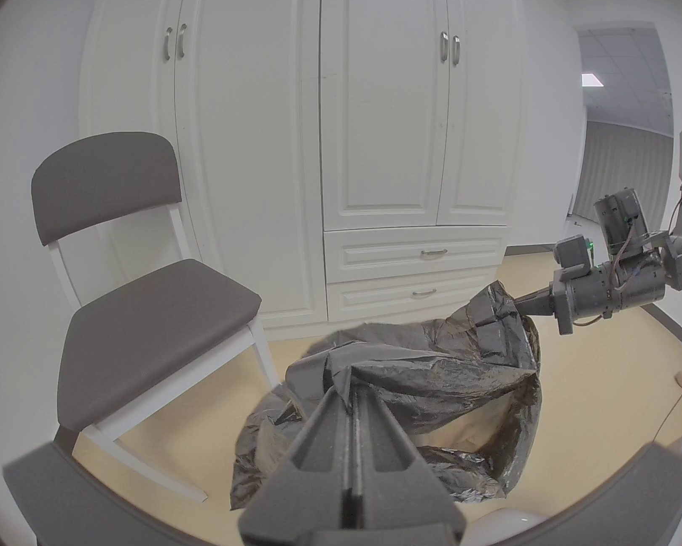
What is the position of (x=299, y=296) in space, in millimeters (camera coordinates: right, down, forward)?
(-149, 82, 767)

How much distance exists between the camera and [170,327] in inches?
11.65

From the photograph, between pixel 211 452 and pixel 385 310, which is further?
pixel 385 310

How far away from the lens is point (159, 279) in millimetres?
432

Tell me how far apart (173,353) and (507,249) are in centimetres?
212.5

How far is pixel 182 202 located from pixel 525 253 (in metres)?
2.429

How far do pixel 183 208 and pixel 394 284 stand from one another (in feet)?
2.477

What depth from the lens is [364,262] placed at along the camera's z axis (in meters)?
0.739

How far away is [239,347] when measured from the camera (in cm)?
36.8

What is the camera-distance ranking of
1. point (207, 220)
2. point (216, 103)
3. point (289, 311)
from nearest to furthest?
point (216, 103) < point (207, 220) < point (289, 311)

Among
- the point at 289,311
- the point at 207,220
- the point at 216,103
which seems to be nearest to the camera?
the point at 216,103

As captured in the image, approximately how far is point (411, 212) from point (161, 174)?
74.1 cm

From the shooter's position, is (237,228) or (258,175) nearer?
(258,175)

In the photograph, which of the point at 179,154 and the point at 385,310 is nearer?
the point at 179,154

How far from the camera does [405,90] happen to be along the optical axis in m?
0.502

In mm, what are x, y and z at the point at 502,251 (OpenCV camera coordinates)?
(721, -96, 834)

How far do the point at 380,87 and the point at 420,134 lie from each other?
185mm

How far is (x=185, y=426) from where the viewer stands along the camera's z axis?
0.503 meters

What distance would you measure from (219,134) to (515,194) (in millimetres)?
1080

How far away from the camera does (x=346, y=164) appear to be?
586mm

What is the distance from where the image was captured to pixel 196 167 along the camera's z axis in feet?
1.668

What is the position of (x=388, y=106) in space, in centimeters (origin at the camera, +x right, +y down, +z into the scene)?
(13.2, -47.6, 52.1)

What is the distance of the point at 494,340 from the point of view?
0.222 metres
